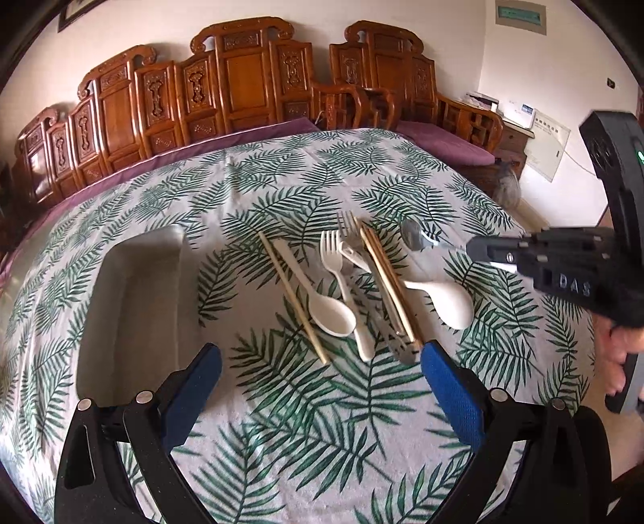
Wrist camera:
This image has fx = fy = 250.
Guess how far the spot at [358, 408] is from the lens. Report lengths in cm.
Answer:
about 18 cm
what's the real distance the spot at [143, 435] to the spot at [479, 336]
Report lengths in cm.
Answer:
about 28 cm
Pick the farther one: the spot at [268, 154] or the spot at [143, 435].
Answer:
the spot at [268, 154]
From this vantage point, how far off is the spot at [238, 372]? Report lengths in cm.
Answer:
about 20 cm
